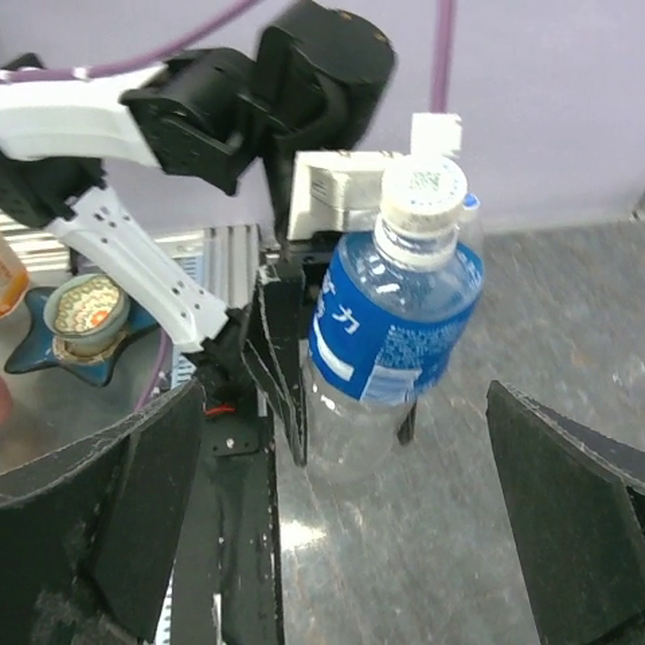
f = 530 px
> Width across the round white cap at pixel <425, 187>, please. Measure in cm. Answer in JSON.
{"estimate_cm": 2.9}
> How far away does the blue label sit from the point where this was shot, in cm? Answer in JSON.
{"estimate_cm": 21.9}
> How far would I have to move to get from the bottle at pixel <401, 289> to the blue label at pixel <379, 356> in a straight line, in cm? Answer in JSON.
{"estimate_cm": 3.1}
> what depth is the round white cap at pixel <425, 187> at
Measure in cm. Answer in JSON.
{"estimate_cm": 18.2}
